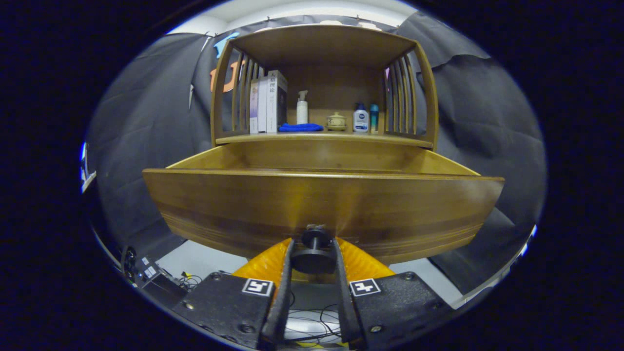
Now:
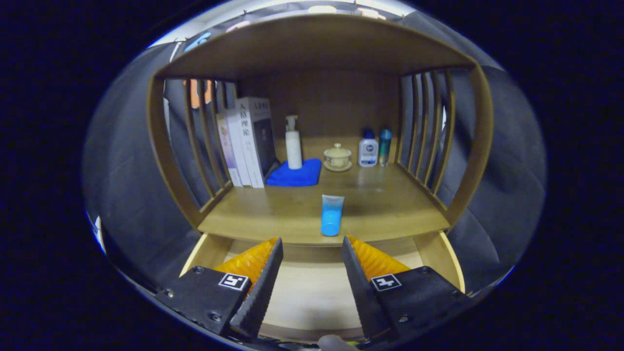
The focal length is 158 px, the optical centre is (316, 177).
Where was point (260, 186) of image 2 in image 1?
[273, 130]
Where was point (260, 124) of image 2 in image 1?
[281, 90]
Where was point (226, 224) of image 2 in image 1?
[244, 136]
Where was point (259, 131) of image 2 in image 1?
[279, 95]
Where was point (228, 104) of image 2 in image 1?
[259, 77]
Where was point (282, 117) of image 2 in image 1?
[295, 93]
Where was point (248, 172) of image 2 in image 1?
[266, 119]
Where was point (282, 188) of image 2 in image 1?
[291, 132]
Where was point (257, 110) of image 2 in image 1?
[280, 81]
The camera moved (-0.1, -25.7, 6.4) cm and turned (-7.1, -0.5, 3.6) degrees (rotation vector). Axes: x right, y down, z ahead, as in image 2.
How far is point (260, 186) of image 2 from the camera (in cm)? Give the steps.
Match in image 1: (273, 130)
Lens distortion: too large to triangulate
Depth by eye ≈ 41.0 cm
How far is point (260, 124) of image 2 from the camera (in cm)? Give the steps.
Match in image 1: (281, 90)
Lens distortion: too large to triangulate
Depth by eye ≈ 38.0 cm
